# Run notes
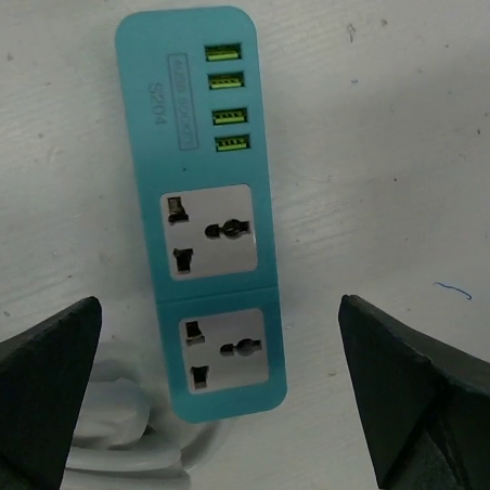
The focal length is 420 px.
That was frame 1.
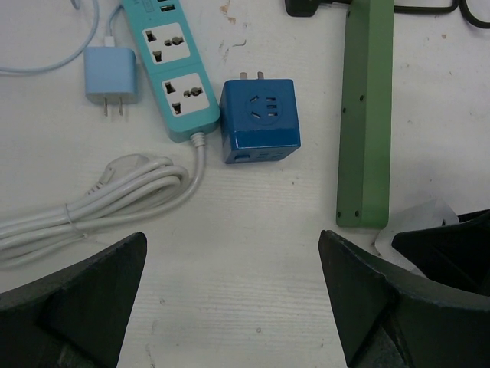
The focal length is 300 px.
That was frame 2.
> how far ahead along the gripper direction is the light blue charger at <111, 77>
16.0 cm.
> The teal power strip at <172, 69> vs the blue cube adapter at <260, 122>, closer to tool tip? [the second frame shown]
The blue cube adapter.
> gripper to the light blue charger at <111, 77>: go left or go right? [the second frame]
Left.
